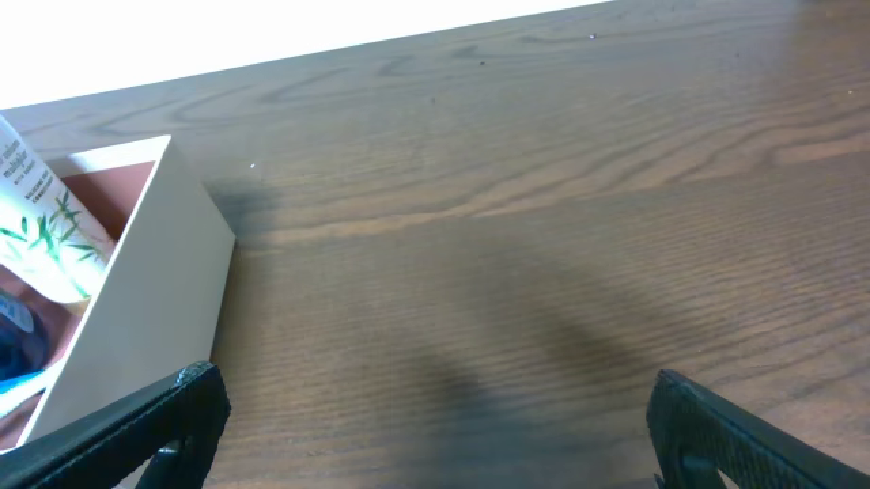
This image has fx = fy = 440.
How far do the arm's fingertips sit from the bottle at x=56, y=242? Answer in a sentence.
The gap between the jaw tips and the bottle at x=56, y=242 is about 10.4 inches.
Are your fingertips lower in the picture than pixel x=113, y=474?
No.
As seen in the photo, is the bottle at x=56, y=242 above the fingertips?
Yes.
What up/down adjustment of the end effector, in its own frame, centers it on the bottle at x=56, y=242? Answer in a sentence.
In the end effector's frame, the vertical correction needed to align with the bottle at x=56, y=242 is 1.2 inches down.
